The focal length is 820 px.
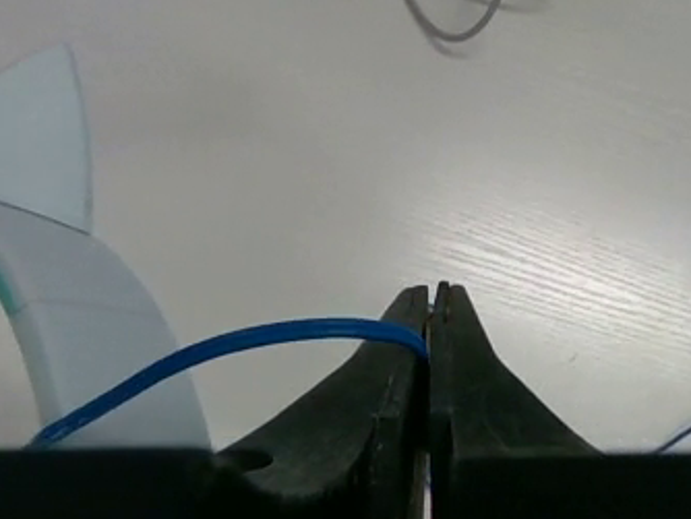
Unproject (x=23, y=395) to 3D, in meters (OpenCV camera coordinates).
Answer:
(-0.142, 0.060, 0.393)

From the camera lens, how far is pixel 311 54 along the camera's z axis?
1.406ft

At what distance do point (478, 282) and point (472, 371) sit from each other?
30.2cm

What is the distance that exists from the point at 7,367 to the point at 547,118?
0.935ft

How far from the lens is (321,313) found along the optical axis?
1.307ft

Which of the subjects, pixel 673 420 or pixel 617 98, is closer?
pixel 673 420

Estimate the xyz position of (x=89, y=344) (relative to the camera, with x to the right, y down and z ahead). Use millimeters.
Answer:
(-42, 14, 145)

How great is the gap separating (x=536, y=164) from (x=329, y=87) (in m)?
0.114

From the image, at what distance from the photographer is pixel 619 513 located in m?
0.031

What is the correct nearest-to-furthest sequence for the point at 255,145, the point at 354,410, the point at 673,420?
the point at 354,410
the point at 673,420
the point at 255,145

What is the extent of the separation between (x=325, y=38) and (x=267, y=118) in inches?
2.14

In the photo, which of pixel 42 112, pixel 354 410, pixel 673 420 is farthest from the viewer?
pixel 673 420

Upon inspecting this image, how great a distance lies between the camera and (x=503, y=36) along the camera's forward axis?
0.430m

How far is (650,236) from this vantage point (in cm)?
40.3

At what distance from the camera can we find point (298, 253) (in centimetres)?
40.5

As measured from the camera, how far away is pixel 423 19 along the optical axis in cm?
42.9

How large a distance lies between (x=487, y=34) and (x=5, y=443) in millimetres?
305

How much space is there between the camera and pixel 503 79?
424 millimetres

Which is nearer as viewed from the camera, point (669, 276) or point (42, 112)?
point (42, 112)

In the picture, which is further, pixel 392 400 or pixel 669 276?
pixel 669 276

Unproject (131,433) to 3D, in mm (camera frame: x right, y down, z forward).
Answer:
(-34, 28, 140)

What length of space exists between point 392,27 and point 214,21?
0.093 metres

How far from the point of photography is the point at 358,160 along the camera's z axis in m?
0.415
